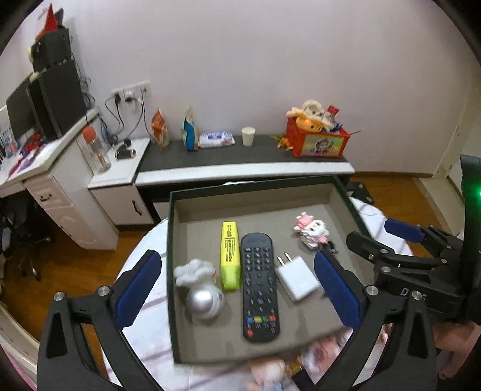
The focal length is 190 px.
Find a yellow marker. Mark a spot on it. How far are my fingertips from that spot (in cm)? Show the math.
Where the fingertips would meet: pixel (235, 246), depth ≈ 13.1 cm
Yellow marker: pixel (229, 239), depth ≈ 26.3 cm
Forward = object depth − fingertip depth = 26.3 − 13.1 = 13.2 cm
Right of the fingertips ≈ -0.9 cm
Down from the fingertips ≈ 2.5 cm
Distance = √(forward² + right² + down²) = √(13.2² + (-0.9)² + 2.5²) = 13.5 cm
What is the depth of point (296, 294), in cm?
19.9
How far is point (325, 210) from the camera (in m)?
0.317
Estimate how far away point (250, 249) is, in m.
0.246
